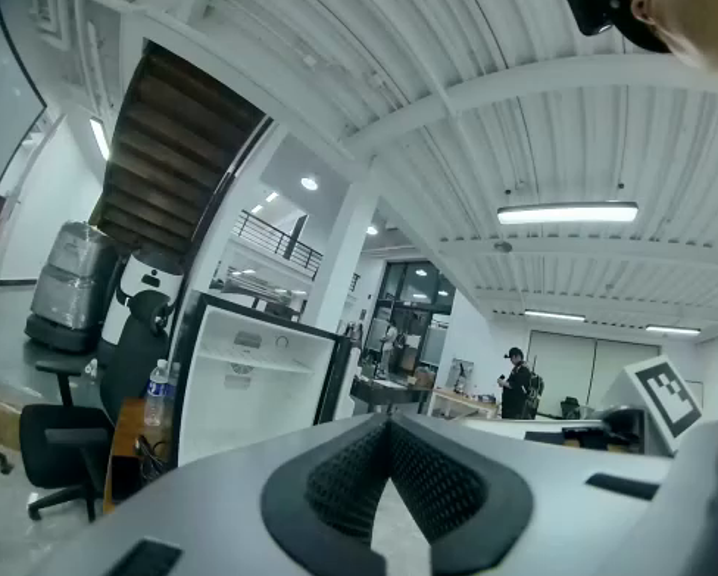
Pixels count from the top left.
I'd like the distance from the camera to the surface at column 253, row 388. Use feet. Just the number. 2.2
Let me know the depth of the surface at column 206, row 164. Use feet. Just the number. 5.9
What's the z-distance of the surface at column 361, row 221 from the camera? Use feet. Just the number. 6.1
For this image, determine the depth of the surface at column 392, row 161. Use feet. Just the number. 6.4
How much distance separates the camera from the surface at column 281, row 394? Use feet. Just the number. 2.4
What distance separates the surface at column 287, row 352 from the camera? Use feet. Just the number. 2.5
